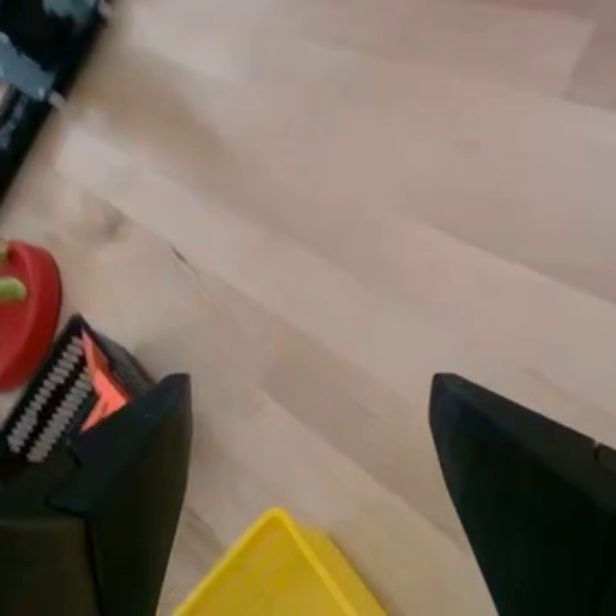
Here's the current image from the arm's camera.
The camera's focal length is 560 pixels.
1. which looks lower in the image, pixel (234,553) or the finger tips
pixel (234,553)
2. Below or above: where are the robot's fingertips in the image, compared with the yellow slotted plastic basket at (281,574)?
above
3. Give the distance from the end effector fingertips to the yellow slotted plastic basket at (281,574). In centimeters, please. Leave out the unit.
24.6
